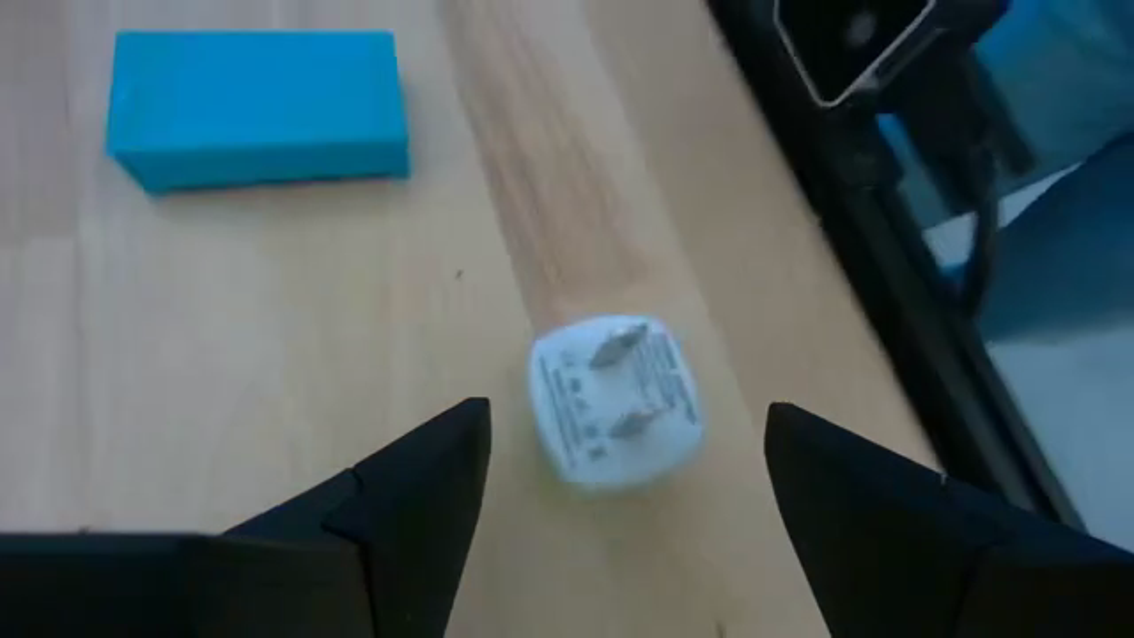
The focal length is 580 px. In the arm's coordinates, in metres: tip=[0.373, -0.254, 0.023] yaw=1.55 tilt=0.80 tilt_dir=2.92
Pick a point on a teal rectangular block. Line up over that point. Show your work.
Teal rectangular block: at (259, 108)
Spot straight below the gripper: (593, 453)
Error right in the picture ≈ -0.083 m
Error up in the picture ≈ 0.072 m
Picture right, in the arm's axes = (cos(yaw), sin(yaw)) = (cos(1.55), sin(1.55)) = (0.021, 1.000)
Picture up, in the arm's axes = (-sin(yaw), cos(yaw)) = (-1.000, 0.021)
Move = error right · picture right + error up · picture up = -0.083 · (0.021, 1.000) + 0.072 · (-1.000, 0.021) = (-0.074, -0.081) m
Goal = tip + move = (0.373, -0.254) + (-0.074, -0.081) = (0.299, -0.335) m
Distance to move = √((-0.074)² + (-0.081)²) = 0.110 m
Lined up before the move (within 0.02 m)? 0.110 ≥ 0.02, so no
